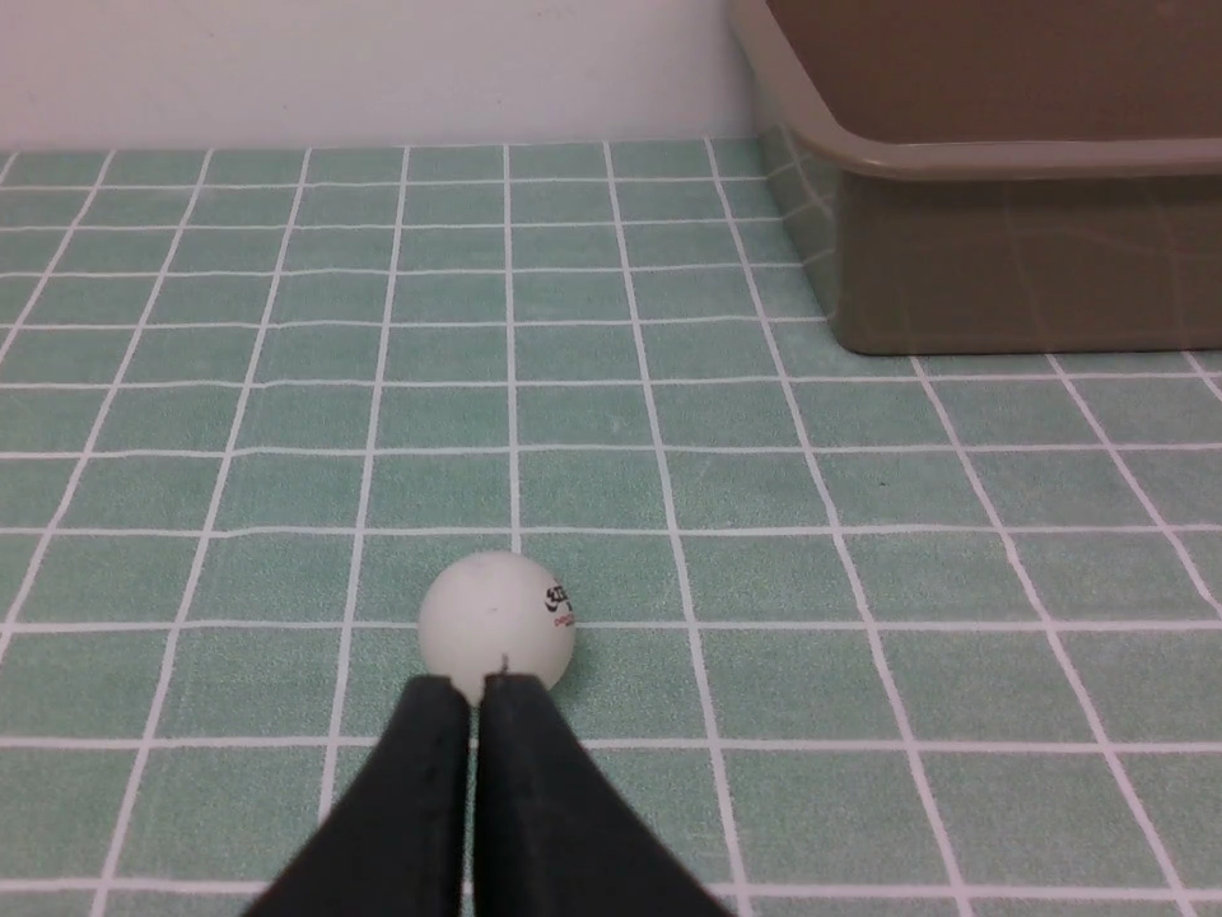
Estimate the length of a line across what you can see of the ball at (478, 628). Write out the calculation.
True span ≈ 3.8 cm
Opposite edges: (419, 643), (571, 606)
Apparent span = √((571 - 419)² + (643 - 606)²) = 156 px
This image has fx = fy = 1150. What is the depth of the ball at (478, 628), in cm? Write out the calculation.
Distance = focal length · true span / apparent span = 1150 · 3.8 / 156 = 28.0 cm
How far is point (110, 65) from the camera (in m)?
0.519
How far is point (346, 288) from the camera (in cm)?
44.3
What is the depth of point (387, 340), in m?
0.414
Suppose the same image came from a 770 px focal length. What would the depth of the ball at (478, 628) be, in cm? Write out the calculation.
Distance = focal length · true span / apparent span = 770 · 3.8 / 156 = 18.8 cm
